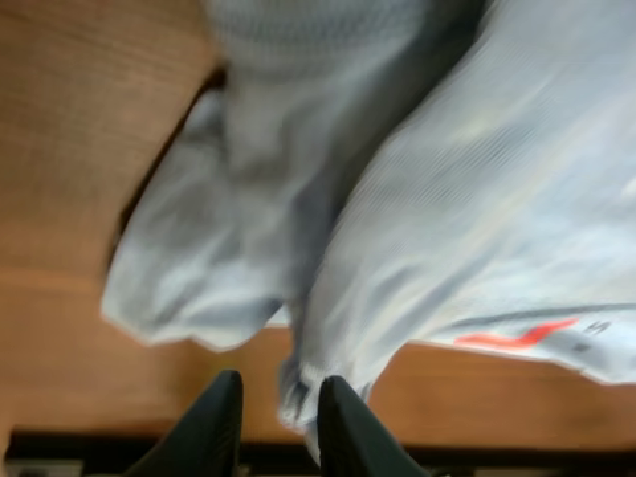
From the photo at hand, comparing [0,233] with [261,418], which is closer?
[0,233]

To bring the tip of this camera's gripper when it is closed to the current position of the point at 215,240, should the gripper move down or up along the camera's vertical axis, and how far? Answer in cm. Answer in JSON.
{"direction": "up", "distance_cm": 3.3}

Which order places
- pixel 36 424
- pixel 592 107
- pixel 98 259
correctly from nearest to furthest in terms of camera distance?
pixel 592 107, pixel 98 259, pixel 36 424

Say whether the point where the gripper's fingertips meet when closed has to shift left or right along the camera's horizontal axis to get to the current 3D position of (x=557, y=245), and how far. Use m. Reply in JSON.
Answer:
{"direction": "right", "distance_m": 0.098}

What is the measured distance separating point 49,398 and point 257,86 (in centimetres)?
24.4

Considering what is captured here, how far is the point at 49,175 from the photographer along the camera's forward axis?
0.403ft

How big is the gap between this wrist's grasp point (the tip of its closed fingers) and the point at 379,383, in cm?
20.2

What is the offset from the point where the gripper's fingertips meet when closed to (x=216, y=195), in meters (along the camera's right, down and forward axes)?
(-0.022, -0.047, 0.035)

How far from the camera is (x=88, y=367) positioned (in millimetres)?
221

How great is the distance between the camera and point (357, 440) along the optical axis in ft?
0.209

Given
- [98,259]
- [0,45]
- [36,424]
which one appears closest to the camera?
[0,45]

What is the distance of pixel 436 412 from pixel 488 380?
0.206 feet

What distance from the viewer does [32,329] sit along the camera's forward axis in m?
0.186

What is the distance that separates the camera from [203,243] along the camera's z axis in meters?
0.142

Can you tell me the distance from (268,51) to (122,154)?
0.053 m

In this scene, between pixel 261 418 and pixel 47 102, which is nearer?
pixel 47 102

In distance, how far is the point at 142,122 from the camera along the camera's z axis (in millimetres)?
114

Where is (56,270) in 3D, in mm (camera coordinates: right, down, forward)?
(-100, 12, 157)

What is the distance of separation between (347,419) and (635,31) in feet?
0.372

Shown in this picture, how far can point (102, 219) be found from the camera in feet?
0.457

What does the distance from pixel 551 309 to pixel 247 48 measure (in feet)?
0.594

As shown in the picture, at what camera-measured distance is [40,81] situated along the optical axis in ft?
0.331

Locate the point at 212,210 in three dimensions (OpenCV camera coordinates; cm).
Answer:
(-3.3, -0.9, 13.3)

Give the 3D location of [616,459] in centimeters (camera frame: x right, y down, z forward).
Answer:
(35.5, 26.3, 53.8)

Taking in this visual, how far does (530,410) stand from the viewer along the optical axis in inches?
14.29

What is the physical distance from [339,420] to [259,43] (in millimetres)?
83

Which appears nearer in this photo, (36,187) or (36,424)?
(36,187)
